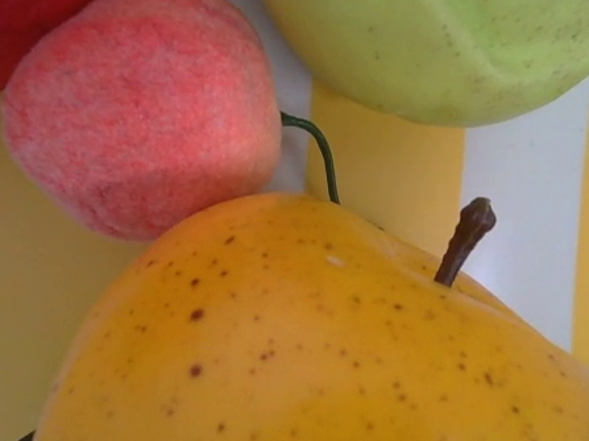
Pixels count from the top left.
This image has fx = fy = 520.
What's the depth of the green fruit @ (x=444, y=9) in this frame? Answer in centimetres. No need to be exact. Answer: 6cm
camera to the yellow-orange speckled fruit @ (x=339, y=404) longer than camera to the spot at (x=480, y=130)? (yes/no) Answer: no
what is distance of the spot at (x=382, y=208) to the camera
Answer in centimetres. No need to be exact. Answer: 11cm
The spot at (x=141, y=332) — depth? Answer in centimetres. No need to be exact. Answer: 6cm
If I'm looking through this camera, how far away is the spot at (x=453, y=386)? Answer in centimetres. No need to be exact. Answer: 5cm
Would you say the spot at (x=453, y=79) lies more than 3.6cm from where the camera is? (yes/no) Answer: yes
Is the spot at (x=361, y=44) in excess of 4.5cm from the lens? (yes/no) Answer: yes
